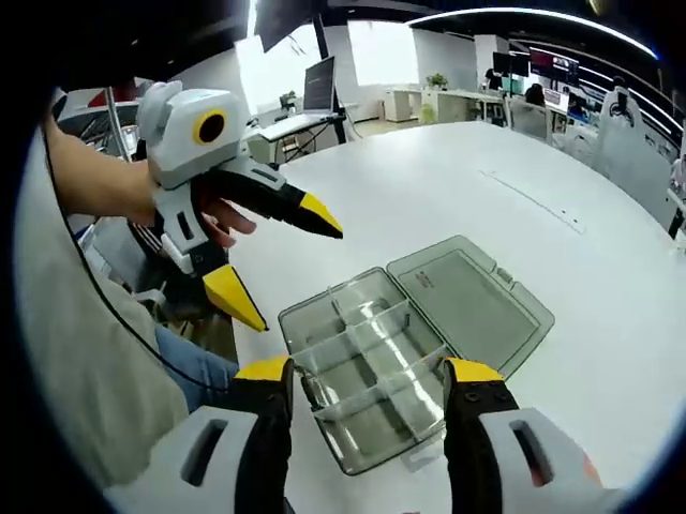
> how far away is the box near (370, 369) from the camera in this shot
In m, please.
0.201 m
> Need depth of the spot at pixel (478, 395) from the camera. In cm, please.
6.7 cm
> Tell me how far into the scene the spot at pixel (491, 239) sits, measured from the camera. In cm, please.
29.9 cm
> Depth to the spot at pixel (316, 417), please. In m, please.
0.134 m
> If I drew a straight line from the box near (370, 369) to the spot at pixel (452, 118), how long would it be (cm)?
431.8 cm
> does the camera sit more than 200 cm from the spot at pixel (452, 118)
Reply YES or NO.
YES
